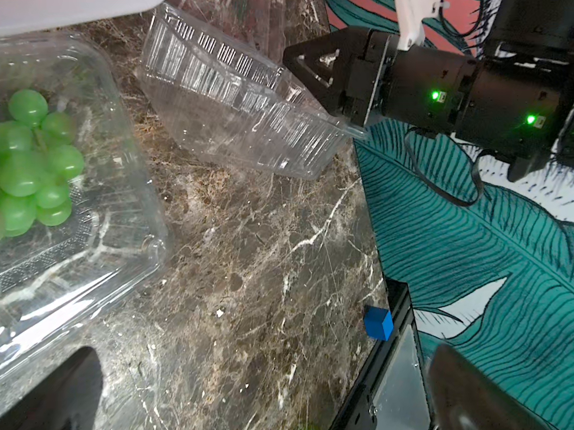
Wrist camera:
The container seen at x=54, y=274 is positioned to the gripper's left.
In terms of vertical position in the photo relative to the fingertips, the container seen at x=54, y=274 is further up.
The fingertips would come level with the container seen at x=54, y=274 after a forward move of 102 mm.
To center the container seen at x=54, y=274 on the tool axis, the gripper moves 131 mm left and 63 mm down.
